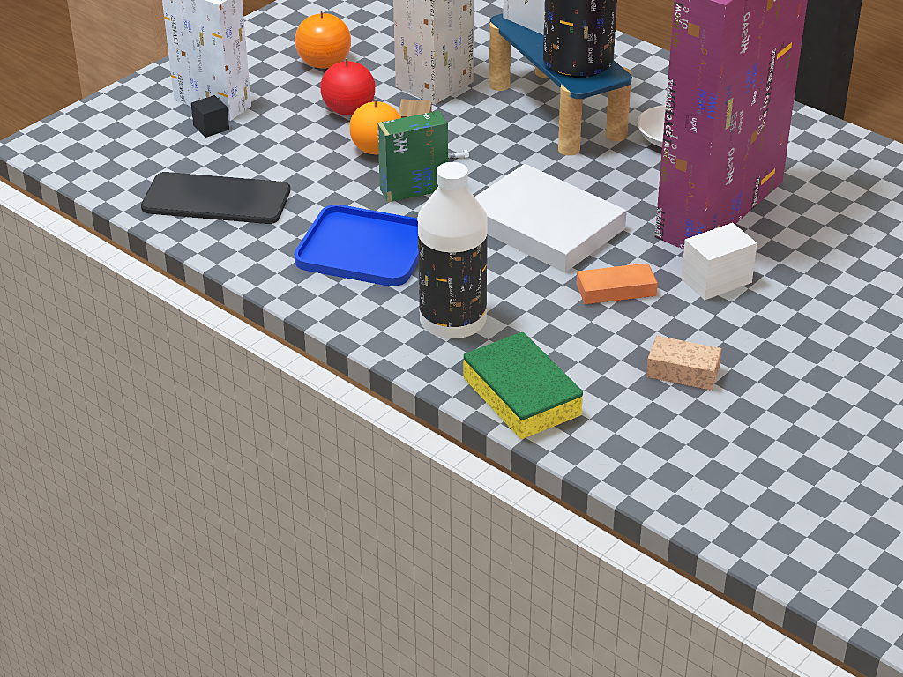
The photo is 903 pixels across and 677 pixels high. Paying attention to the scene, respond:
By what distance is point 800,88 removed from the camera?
3.728 meters

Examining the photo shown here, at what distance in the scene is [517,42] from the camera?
6.902 ft

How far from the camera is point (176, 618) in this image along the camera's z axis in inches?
59.06

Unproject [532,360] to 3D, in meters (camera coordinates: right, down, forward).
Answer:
(0.079, 0.022, 1.728)

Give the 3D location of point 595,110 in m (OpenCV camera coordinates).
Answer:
(0.175, -0.277, 2.148)

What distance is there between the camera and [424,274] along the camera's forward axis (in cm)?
177.2

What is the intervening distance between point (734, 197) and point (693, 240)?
108mm

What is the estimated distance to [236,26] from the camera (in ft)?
6.814

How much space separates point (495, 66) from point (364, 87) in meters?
0.171

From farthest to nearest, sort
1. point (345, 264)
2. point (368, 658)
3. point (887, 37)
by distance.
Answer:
1. point (887, 37)
2. point (345, 264)
3. point (368, 658)

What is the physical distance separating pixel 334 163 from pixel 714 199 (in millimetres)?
454

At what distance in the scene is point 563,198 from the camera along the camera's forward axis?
6.414ft

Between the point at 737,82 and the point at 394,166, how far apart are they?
1.294 feet

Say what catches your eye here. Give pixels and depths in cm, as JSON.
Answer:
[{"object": "cube", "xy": [210, 115], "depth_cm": 209.1}]

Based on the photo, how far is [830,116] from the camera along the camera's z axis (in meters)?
2.135

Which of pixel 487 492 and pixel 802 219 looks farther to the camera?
pixel 802 219

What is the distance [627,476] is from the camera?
64.75 inches

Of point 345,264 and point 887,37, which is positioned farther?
point 887,37
